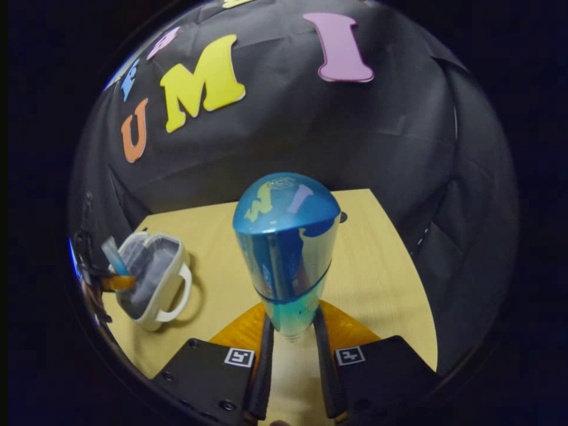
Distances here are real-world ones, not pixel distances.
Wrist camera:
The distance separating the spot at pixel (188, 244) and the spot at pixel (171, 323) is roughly 0.28 m.
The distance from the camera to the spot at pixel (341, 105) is 0.49 m.
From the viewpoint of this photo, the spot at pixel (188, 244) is 0.52 m away.
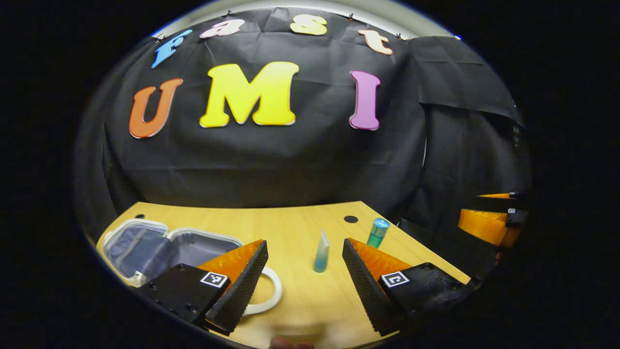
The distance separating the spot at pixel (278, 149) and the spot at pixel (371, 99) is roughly 0.46 m.
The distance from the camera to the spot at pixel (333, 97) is 0.52 m.
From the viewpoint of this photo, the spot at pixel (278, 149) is 0.52 m away.
